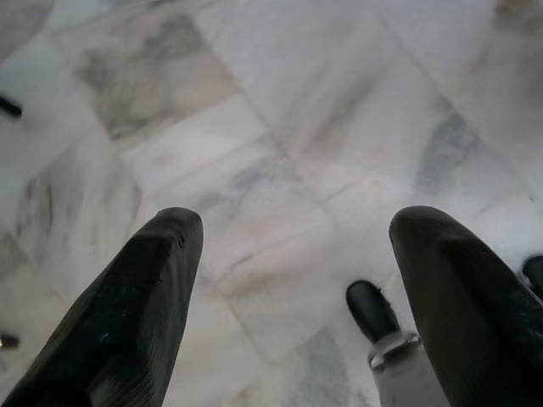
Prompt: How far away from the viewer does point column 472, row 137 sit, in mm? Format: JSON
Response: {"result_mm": 641}

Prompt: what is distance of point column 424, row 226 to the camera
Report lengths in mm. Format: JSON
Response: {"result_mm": 86}

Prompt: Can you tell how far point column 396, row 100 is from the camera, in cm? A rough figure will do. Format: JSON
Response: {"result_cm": 67}

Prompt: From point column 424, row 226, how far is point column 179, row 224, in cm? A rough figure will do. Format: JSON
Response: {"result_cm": 6}

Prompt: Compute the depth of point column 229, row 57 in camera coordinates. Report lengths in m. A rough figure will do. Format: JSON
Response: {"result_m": 0.73}

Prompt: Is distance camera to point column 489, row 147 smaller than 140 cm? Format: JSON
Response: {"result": true}

